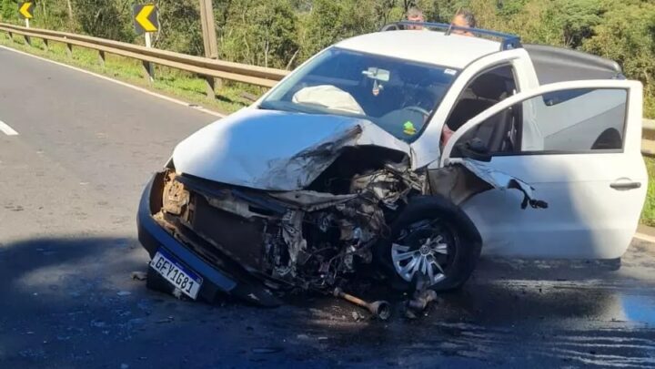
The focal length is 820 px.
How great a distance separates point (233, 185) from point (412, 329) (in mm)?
1314

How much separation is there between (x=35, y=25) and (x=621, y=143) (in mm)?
38692

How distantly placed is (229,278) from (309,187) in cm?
72

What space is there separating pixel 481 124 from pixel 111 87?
12891 mm

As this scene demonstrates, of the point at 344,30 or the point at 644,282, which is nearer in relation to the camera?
the point at 644,282

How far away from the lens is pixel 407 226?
505 cm

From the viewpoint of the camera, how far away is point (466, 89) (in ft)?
18.9

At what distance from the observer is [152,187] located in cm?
529

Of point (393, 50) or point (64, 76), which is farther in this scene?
point (64, 76)

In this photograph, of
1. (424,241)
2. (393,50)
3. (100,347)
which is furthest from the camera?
(393,50)

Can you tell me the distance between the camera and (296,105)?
233 inches

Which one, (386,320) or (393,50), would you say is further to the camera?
(393,50)

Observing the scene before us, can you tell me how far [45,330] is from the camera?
14.5 feet

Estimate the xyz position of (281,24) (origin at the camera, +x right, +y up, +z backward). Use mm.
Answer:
(-2372, 8268, -42531)

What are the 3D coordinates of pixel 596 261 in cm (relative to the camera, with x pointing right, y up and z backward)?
(208, -60, -637)

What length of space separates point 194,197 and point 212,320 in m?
0.75

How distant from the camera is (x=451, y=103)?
561 cm

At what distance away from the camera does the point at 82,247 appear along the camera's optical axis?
19.7ft

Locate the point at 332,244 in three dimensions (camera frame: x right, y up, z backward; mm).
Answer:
(30, -355, -4863)

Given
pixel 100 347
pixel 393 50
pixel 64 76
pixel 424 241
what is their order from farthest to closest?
pixel 64 76
pixel 393 50
pixel 424 241
pixel 100 347

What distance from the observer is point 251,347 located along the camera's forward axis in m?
4.33

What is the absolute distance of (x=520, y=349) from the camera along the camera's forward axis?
4.54m

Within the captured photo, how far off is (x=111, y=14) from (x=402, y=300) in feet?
118
